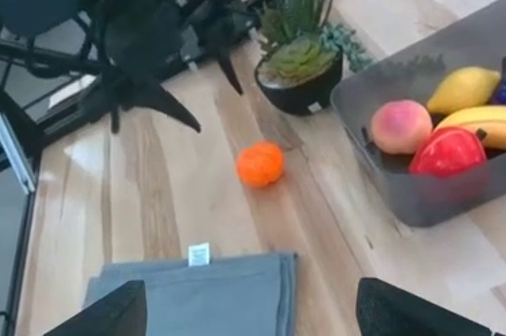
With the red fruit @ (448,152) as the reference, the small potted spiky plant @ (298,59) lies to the left in the picture.
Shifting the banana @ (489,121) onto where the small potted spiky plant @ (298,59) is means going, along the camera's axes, 14.1 cm left, 9.0 cm up and 10.4 cm forward.
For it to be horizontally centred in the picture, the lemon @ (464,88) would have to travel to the left.
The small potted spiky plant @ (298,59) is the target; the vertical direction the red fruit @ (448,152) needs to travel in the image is up.
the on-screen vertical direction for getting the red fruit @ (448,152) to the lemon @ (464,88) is up
